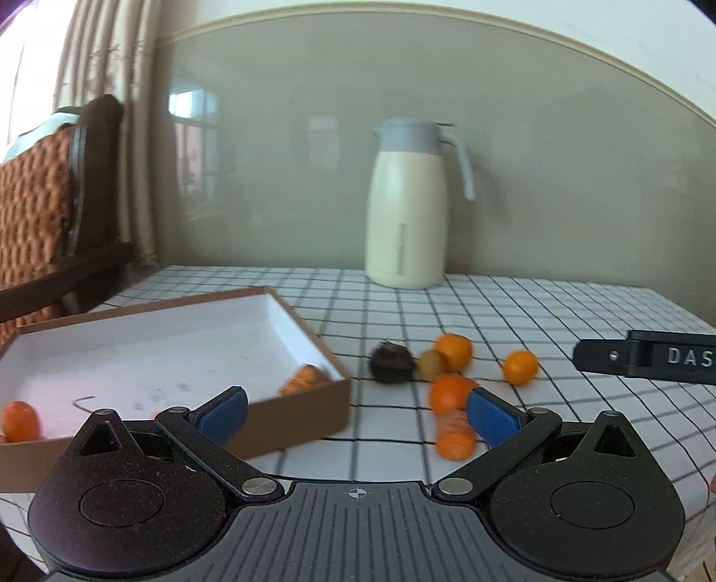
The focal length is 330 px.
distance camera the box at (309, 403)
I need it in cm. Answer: 20.4
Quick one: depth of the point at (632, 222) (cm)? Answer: 57.3
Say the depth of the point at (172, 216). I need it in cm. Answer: 63.8
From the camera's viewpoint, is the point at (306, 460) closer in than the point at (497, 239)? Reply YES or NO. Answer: YES
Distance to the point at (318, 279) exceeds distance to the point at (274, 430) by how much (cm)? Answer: 36.5
